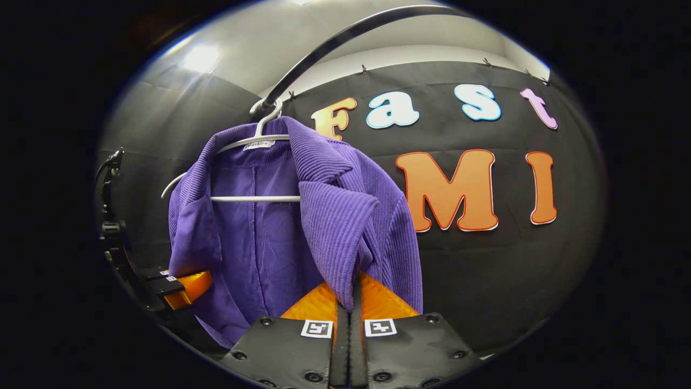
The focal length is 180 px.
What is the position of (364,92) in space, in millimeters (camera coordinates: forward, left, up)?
(602, -73, 511)

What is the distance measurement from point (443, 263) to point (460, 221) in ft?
0.490

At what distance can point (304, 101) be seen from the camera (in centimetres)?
74.5

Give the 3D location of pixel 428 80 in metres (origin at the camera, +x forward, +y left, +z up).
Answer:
(0.471, -0.325, 0.533)

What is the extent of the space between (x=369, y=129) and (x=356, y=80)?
36.9cm

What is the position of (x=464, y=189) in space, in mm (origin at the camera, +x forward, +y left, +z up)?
(401, -328, 30)

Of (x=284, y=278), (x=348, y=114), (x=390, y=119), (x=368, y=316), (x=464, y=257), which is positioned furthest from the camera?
(x=348, y=114)

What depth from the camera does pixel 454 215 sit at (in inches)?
16.26

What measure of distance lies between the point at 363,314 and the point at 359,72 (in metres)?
0.959

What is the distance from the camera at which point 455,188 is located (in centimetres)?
41.4

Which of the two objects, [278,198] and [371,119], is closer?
[278,198]

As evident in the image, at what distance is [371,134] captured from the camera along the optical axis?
1.823 ft

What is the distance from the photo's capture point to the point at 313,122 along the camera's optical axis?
68.9 centimetres

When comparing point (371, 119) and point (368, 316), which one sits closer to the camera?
point (368, 316)

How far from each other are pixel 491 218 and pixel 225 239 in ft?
1.907

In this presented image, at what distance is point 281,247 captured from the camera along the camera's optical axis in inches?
6.39

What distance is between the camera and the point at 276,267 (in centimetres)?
15.9

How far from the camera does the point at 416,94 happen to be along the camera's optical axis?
0.493m

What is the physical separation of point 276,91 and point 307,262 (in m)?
0.212

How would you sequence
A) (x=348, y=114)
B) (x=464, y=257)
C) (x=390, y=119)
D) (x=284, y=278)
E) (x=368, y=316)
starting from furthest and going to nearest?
(x=348, y=114)
(x=390, y=119)
(x=464, y=257)
(x=284, y=278)
(x=368, y=316)

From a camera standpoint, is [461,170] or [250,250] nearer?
[250,250]

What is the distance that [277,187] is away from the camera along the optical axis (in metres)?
0.171
